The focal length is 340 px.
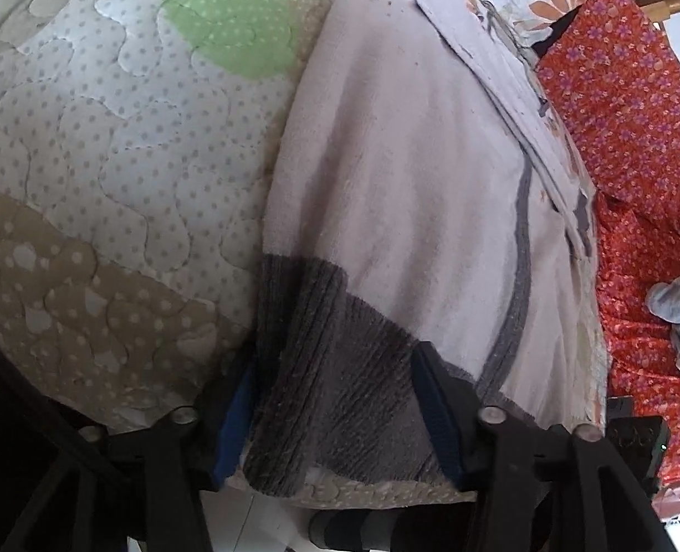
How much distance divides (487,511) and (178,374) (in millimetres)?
89

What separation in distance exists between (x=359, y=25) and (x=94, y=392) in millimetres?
189

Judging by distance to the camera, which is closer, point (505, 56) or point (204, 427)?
point (204, 427)

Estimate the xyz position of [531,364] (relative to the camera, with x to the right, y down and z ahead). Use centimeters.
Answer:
(14.0, 6.7, 21.5)

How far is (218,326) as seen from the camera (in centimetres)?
9.9

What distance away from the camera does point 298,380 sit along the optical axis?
9.6 cm

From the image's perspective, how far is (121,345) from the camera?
8.0 centimetres

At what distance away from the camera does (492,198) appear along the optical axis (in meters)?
0.198

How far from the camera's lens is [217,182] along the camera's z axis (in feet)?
0.309

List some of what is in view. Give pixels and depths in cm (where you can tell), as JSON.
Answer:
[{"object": "quilt", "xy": [66, 137]}, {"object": "grey ribbed hem", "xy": [338, 386], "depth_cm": 11.5}, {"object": "pale pink knitted sweater", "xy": [410, 165], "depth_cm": 14.7}]

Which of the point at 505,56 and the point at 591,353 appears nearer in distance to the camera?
the point at 505,56

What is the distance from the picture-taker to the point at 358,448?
0.121m

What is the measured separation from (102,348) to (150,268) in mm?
28

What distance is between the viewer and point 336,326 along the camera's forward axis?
106 millimetres

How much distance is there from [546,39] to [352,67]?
2.072 feet

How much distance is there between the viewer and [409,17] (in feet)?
0.589

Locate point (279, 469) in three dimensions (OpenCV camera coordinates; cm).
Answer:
(-1.9, 6.0, 9.1)

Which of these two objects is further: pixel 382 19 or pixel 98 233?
pixel 382 19
